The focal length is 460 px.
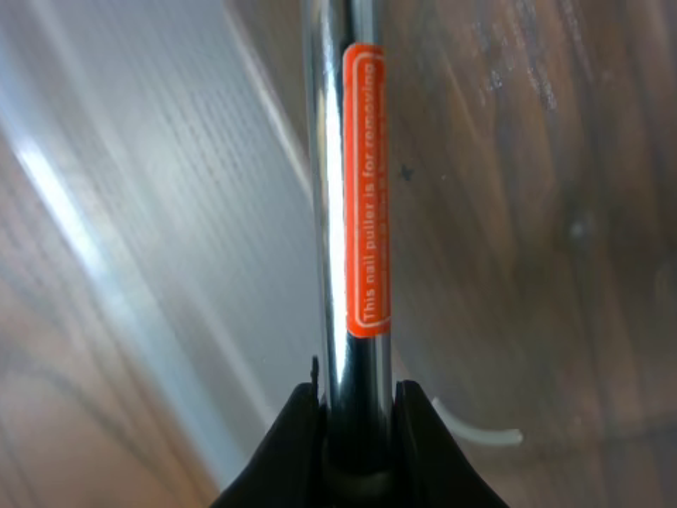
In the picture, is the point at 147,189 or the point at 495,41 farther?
the point at 147,189

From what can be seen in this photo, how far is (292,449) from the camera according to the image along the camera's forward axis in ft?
0.208

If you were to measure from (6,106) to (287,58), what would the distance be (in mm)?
113

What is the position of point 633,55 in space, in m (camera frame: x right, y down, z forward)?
(0.094, -0.063, 0.141)

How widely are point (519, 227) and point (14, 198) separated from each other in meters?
0.200

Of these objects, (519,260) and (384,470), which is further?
(519,260)

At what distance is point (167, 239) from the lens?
0.185 metres

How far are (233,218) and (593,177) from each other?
0.131 meters

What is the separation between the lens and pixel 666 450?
7.00 inches

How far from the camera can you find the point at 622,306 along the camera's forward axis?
0.164 m

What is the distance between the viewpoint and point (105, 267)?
0.193 metres

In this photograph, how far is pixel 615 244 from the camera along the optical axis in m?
0.158

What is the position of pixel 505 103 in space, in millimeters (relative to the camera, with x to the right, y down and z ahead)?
(56, -50, 151)

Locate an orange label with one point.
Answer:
(368, 212)

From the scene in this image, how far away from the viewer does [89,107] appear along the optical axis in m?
0.174

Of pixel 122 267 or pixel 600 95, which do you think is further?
pixel 122 267

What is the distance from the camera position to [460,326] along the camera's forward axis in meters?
0.176
